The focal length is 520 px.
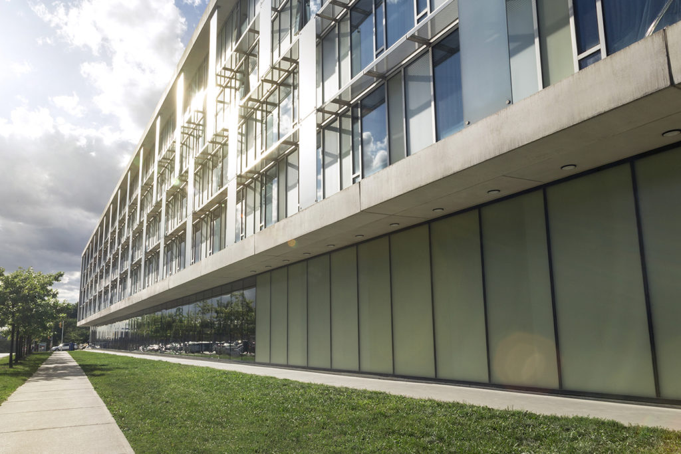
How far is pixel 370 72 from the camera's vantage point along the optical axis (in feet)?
49.3

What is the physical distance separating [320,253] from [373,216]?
256 inches

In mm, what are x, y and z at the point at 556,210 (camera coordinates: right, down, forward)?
(4758, -365, 11328)

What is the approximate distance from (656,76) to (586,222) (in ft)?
13.3

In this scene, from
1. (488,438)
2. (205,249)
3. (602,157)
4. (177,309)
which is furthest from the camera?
(177,309)

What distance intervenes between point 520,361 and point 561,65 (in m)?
6.45

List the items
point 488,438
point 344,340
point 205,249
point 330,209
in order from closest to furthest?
point 488,438, point 330,209, point 344,340, point 205,249

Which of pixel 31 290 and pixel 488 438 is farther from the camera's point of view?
pixel 31 290

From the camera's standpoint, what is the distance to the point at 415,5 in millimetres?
13422

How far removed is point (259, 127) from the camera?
23.5 meters

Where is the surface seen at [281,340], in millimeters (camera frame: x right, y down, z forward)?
(-2680, 5179, 23469)

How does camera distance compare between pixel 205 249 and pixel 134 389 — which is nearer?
pixel 134 389

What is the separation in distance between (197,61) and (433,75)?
84.5 feet

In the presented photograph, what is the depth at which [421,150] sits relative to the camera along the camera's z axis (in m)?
11.6

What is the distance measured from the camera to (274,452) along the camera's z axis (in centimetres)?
712

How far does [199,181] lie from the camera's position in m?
32.1

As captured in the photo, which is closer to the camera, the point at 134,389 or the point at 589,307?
the point at 589,307

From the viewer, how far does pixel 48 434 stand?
901 cm

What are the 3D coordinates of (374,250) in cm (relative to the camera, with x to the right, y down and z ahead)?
(115, 80, 1730)

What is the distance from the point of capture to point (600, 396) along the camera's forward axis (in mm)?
10039

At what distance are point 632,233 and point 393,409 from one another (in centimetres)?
562

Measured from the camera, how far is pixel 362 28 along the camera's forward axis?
640 inches

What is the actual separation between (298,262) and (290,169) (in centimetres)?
416
